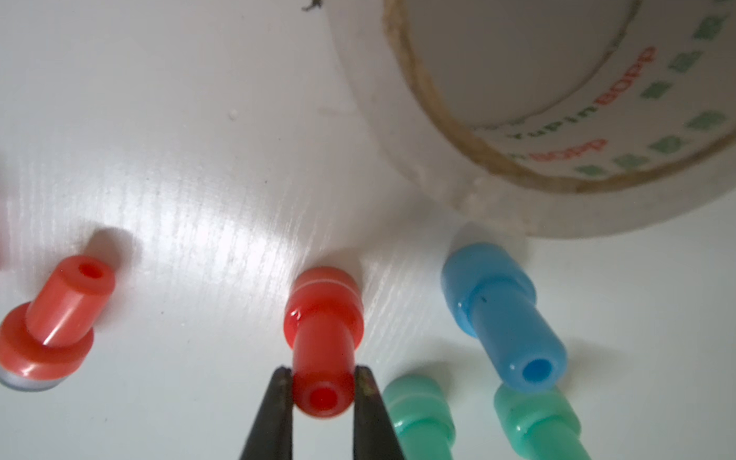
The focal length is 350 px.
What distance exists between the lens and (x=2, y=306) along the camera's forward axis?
11.1 cm

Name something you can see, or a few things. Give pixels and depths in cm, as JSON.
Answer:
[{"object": "standing blue stamp", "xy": [501, 314], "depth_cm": 11.1}, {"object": "red stamp", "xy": [323, 319], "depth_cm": 10.4}]

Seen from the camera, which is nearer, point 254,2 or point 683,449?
point 254,2

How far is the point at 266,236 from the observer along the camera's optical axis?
4.57 inches

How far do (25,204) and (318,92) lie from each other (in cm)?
9.8

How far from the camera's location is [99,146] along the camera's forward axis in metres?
0.094

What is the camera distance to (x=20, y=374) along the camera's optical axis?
9.7 cm

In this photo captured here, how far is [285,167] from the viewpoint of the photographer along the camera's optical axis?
10.7cm

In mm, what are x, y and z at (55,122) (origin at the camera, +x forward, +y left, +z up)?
(89, 91, 29)

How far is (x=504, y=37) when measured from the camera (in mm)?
98

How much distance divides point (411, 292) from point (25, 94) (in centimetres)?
13.5

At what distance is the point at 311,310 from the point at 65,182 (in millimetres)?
85

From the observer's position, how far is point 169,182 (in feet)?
0.336

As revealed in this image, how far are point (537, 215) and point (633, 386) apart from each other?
5.58 inches

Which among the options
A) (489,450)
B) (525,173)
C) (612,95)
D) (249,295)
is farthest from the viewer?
(489,450)

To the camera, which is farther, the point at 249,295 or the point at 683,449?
the point at 683,449

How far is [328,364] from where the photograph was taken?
92 millimetres

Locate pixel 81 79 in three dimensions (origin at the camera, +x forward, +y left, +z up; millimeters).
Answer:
(86, 80, 39)
